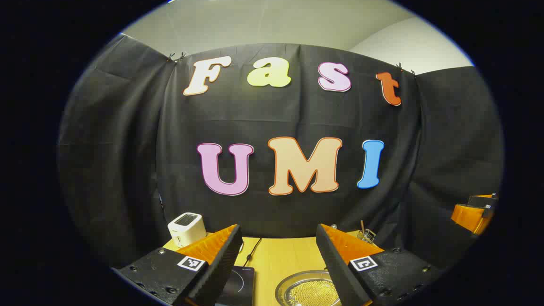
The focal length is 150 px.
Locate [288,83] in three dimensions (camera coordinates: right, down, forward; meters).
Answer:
(0.077, -0.395, 0.679)

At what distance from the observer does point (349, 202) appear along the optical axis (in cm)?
68.0

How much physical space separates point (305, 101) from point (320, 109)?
0.262ft

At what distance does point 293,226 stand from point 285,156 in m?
0.42

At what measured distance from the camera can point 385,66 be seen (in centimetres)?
59.2

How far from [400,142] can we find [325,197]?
558 millimetres

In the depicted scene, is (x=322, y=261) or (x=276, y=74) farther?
(x=276, y=74)

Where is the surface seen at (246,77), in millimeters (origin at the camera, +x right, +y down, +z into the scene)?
(-136, -445, 692)

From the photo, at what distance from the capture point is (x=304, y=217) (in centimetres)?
69.8

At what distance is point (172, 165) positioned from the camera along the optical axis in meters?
0.72

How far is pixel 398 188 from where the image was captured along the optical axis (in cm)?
62.0

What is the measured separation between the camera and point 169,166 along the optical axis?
0.72 m

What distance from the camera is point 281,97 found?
0.68 metres

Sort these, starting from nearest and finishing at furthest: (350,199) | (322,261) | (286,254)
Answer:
(322,261) → (286,254) → (350,199)

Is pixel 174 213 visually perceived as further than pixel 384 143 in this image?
Yes

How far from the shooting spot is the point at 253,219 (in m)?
0.71

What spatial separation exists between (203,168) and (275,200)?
40.9cm
